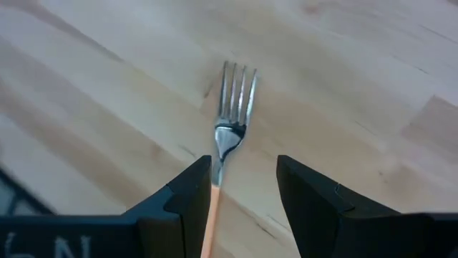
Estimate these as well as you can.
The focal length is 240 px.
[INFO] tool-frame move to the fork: 6 mm left, then 4 mm up, then 69 mm forward
